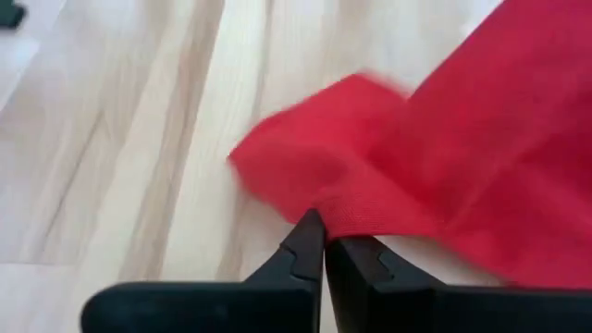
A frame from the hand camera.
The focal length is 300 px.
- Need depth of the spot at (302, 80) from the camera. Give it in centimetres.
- ~24.6 cm
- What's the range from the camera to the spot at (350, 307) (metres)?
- ~0.073 m
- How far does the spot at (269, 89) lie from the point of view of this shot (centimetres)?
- ~24.0 cm
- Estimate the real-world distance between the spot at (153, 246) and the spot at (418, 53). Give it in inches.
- ~10.3 in
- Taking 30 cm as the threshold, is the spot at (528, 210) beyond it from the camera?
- no
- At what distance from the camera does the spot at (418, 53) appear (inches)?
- ~10.5 in
